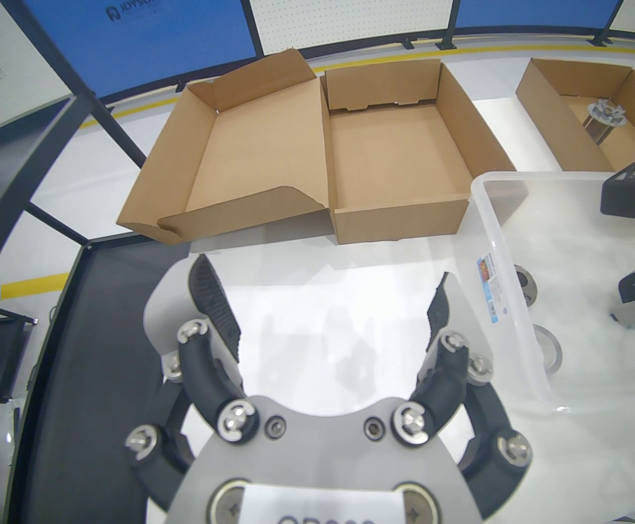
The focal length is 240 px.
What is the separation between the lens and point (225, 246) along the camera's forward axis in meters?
0.320

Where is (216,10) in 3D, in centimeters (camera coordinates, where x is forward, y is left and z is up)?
(102.1, 45.2, 119.0)

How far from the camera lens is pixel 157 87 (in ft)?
4.152

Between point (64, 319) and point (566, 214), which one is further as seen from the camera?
point (64, 319)

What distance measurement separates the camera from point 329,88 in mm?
382

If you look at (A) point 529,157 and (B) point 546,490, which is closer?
(B) point 546,490

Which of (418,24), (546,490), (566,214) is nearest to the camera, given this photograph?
(546,490)

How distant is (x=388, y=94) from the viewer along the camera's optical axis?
15.61 inches

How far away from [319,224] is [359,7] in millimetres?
1422

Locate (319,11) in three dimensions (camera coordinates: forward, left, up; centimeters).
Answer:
(106.4, -3.6, 121.5)

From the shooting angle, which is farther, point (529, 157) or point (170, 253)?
point (170, 253)

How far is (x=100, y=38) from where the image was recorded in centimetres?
104.7

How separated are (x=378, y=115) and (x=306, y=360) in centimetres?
41.0

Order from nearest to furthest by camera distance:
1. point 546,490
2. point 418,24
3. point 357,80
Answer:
point 546,490 < point 357,80 < point 418,24

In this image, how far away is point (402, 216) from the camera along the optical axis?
25.4 cm

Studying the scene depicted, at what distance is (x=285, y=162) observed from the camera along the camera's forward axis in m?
0.297

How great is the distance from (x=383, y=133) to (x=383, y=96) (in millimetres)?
78

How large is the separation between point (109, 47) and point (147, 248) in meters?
1.338

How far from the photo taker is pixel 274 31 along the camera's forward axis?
3.653ft

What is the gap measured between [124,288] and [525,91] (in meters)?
0.895

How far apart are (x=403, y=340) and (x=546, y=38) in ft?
7.440

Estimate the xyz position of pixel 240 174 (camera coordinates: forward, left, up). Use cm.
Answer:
(31.1, 9.4, 11.8)

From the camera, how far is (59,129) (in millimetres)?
272
